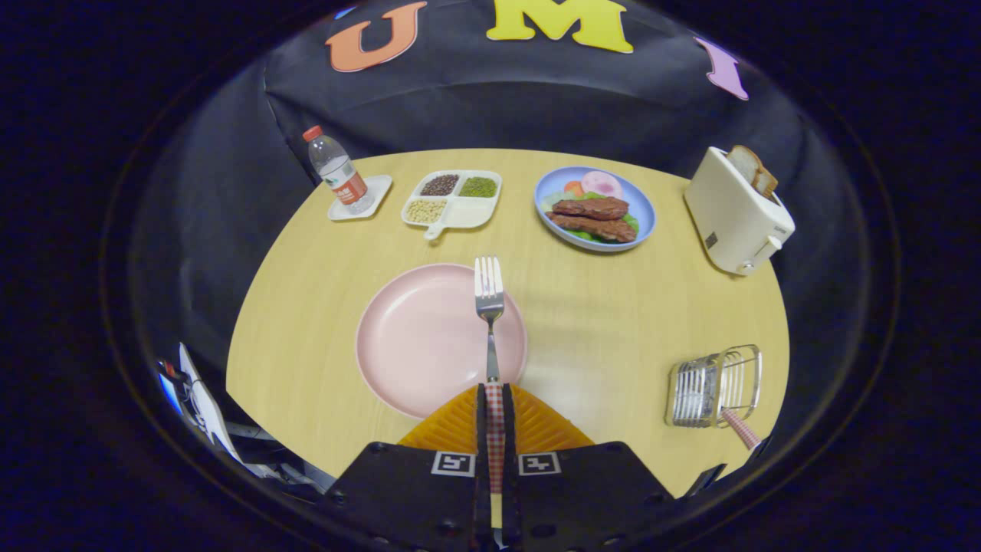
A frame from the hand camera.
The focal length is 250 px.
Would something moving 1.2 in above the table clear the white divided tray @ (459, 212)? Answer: yes
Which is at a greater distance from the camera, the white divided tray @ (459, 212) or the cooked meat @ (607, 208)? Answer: white divided tray
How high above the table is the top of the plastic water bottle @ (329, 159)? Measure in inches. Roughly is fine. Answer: 8
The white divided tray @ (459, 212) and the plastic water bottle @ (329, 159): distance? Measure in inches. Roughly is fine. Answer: 10
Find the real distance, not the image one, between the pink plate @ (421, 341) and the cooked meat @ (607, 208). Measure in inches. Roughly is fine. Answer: 13
